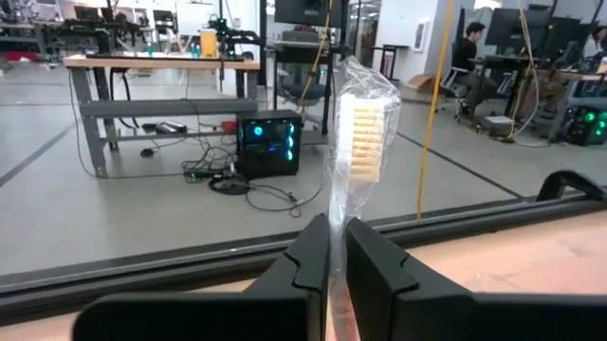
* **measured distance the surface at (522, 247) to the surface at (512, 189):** 8.5 ft
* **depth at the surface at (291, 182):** 7.8 ft
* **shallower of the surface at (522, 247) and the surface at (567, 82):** The surface at (522, 247)
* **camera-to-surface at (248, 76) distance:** 8.1 ft
